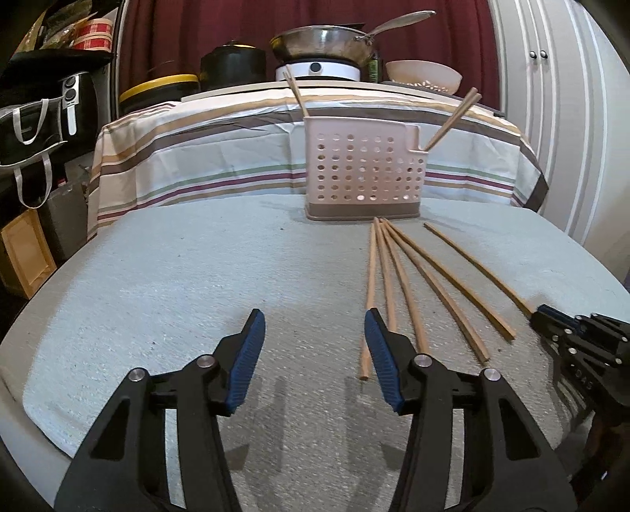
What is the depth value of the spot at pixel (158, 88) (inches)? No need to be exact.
About 19 in

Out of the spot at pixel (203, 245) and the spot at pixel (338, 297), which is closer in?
The spot at pixel (338, 297)

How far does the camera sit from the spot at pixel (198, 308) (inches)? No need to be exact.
About 7 in

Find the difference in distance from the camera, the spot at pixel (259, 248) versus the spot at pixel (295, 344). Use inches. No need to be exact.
About 4 in

